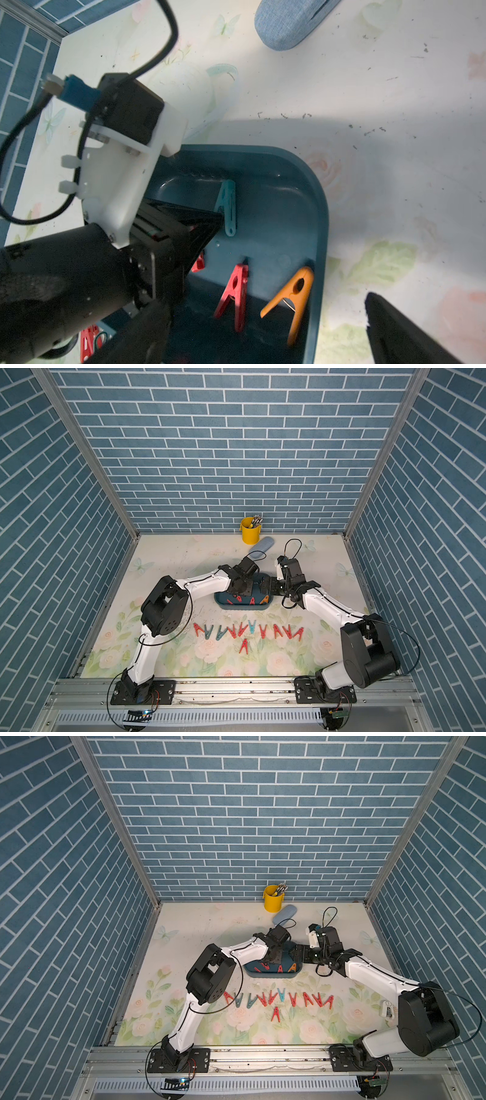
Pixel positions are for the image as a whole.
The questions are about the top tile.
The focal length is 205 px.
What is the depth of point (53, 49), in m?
0.54
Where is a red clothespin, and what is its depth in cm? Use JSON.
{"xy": [236, 293], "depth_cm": 19.7}
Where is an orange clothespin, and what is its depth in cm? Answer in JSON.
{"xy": [294, 290], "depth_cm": 17.7}
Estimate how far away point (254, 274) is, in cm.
20.4
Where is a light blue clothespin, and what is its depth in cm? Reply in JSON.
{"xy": [227, 208], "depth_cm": 22.1}
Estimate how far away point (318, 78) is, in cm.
21.7
